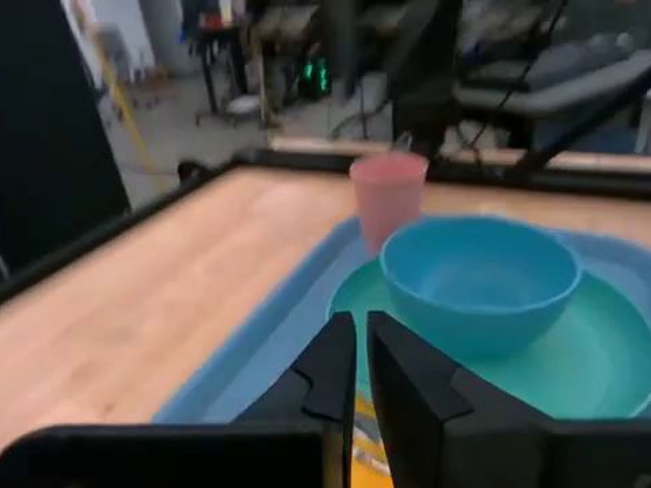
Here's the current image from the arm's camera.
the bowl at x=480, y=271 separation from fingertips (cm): 32.5
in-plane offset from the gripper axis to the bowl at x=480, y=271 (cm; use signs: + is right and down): (14.1, 10.1)
